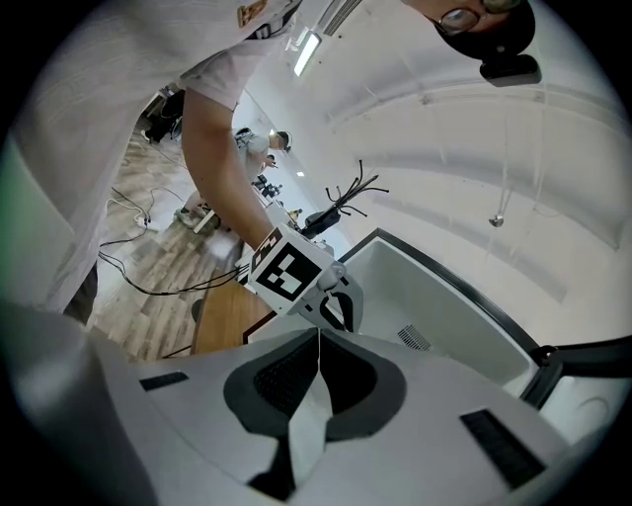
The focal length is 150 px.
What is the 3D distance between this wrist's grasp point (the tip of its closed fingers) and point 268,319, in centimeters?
34.9

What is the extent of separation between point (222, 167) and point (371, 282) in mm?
452

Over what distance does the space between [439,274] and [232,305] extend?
611 millimetres

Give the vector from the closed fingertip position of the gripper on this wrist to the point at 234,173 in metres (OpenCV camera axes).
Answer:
(-0.119, -0.174, 0.089)

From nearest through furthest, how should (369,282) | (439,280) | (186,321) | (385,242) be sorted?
(439,280) → (385,242) → (369,282) → (186,321)

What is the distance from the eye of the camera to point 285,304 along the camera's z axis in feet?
0.547

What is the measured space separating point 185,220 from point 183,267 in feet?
2.573

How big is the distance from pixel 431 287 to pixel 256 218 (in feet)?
1.145

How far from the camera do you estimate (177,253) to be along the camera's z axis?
1.257 metres

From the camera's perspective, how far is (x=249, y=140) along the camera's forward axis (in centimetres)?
145.9

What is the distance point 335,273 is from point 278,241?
0.284 ft

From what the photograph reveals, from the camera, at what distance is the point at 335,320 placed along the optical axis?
0.235 metres

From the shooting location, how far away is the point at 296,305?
20.5cm

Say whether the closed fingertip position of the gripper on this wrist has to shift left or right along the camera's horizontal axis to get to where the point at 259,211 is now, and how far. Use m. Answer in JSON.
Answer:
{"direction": "left", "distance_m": 0.084}

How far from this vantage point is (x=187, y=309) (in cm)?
99.7

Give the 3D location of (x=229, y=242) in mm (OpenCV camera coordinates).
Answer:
(-1585, -177, 2484)

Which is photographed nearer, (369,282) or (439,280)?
(439,280)

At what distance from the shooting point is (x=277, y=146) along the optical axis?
180.5cm

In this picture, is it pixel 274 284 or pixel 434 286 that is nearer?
pixel 274 284

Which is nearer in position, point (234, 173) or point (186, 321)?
point (234, 173)

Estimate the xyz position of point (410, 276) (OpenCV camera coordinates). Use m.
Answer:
(0.215, 0.055, 0.309)

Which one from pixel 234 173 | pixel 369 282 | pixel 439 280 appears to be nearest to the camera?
pixel 234 173

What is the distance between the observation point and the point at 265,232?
0.230 metres

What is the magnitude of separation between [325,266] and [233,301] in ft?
1.620

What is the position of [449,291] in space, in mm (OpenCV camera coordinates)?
(235, 68, 208)

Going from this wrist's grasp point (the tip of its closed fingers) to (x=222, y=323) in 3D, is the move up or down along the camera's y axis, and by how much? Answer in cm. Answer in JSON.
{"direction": "down", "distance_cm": 16.4}

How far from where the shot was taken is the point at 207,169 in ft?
0.586
